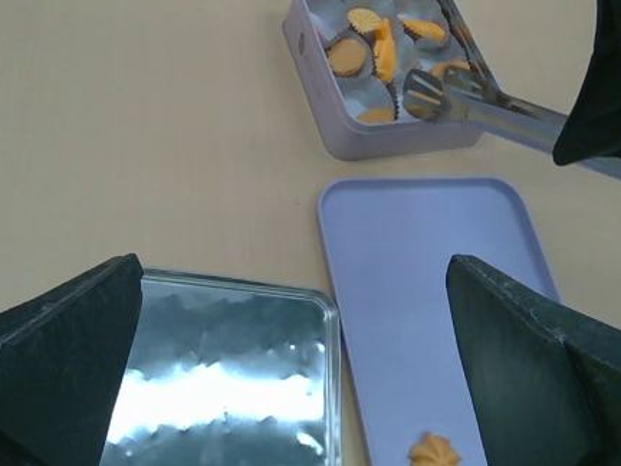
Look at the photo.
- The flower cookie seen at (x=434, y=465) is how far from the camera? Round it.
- 42 cm
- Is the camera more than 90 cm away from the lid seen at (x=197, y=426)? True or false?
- False
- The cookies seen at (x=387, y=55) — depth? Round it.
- 55 cm
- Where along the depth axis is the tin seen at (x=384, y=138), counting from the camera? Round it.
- 51 cm
